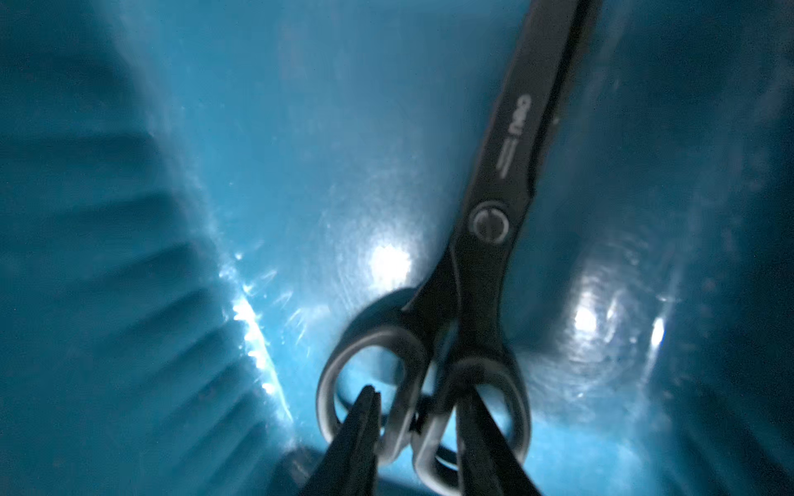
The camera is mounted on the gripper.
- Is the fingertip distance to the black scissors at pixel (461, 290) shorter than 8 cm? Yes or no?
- Yes
